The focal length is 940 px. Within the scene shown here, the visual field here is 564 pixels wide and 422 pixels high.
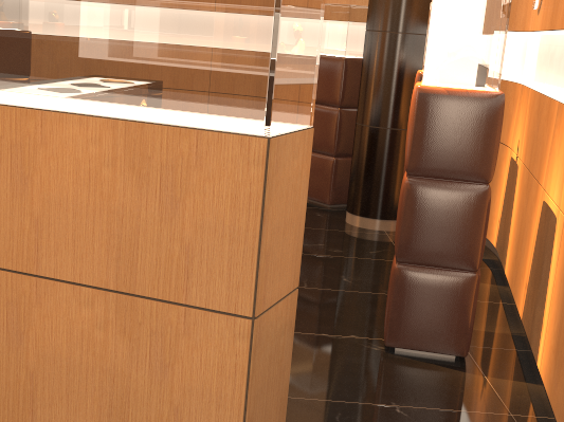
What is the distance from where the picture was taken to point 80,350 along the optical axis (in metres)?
2.85

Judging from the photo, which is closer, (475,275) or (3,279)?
(3,279)

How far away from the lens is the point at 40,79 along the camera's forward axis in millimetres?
2757

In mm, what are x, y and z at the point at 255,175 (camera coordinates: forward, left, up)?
(2577, 73, 98)

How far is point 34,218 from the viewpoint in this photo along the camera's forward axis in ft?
9.30

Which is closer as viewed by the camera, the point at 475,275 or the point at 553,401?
the point at 553,401

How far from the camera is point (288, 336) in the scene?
2991 millimetres

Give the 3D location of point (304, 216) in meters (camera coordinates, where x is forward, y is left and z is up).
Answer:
(2.96, -0.07, -0.02)

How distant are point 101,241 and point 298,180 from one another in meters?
0.62

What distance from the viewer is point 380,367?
5.07 m

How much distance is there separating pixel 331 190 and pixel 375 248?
1637 mm

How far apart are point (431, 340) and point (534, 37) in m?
2.87

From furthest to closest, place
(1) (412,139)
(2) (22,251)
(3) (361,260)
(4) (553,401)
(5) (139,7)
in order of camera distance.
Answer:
(3) (361,260) > (1) (412,139) > (4) (553,401) > (2) (22,251) > (5) (139,7)

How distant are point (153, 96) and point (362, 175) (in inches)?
240

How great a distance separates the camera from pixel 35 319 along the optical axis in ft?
9.49

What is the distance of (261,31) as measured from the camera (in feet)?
8.25

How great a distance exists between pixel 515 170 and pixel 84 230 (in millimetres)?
4971

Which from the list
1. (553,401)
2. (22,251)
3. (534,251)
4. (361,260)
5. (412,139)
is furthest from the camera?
(361,260)

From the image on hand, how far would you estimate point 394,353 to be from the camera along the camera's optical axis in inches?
209

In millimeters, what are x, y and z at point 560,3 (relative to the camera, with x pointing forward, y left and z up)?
(5904, -1698, 1267)

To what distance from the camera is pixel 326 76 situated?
940cm

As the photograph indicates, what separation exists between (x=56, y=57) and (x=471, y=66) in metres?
2.83

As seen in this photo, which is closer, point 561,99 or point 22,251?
point 22,251
